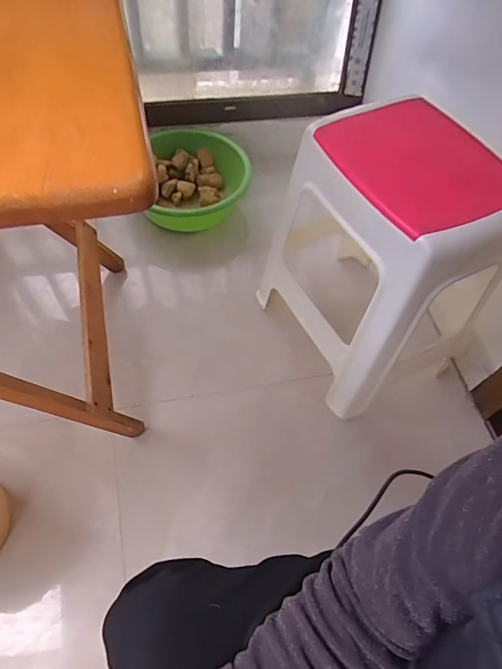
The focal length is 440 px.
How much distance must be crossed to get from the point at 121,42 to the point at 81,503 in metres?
0.711

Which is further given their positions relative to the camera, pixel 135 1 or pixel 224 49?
pixel 224 49

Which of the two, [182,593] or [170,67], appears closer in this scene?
[182,593]

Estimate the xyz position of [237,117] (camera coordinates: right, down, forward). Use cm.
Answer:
(-3.7, -56.7, 127.7)

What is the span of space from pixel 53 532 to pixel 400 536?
67.9 cm

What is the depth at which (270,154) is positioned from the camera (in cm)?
133.7

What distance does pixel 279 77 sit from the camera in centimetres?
133.2

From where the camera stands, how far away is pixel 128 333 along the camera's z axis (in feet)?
3.214

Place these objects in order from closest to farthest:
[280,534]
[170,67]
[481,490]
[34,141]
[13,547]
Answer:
[481,490], [34,141], [13,547], [280,534], [170,67]

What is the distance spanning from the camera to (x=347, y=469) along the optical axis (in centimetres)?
83.1

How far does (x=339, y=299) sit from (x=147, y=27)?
0.771 metres

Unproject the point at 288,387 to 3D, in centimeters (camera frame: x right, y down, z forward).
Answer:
(8.0, 12.0, 94.6)

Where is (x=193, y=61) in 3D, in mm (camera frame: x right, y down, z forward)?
(-147, -678, 1228)

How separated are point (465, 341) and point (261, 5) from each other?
907 millimetres

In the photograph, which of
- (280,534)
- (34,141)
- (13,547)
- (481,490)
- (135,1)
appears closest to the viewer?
(481,490)

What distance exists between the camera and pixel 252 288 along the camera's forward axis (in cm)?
158.7

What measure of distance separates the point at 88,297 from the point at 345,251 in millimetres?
623

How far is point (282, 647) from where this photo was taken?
1.030 feet

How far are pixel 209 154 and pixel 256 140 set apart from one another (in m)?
0.145

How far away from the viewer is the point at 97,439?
0.849 meters

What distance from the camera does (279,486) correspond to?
2.743 ft

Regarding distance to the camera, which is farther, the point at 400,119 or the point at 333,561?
the point at 400,119

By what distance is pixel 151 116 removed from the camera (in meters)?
1.225
